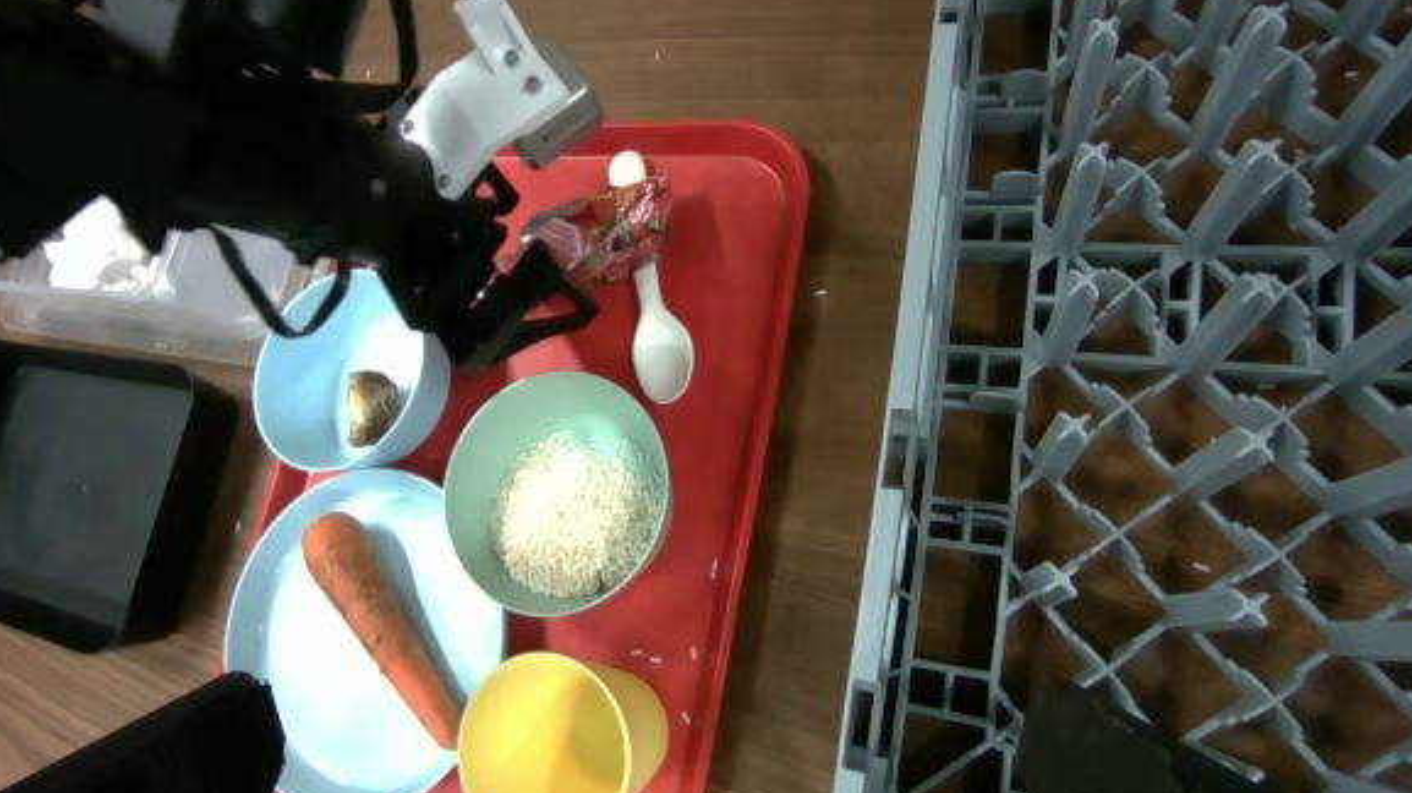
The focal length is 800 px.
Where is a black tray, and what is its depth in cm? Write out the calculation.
Pixel: (47, 522)
Edge pixels: (12, 626), (107, 356)
Apparent span = sqrt((107 - 12)^2 + (626 - 356)^2) = 286 px
Real span ≈ 19.5 cm
Distance = focal length * real span / apparent span = 800 * 19.5 / 286 = 54.5 cm
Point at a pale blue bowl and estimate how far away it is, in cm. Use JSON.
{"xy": [363, 341], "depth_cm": 47.5}
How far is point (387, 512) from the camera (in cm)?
45.6
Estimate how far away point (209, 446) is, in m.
0.505
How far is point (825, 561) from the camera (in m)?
0.375
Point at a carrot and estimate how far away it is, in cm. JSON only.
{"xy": [341, 547], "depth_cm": 42.6}
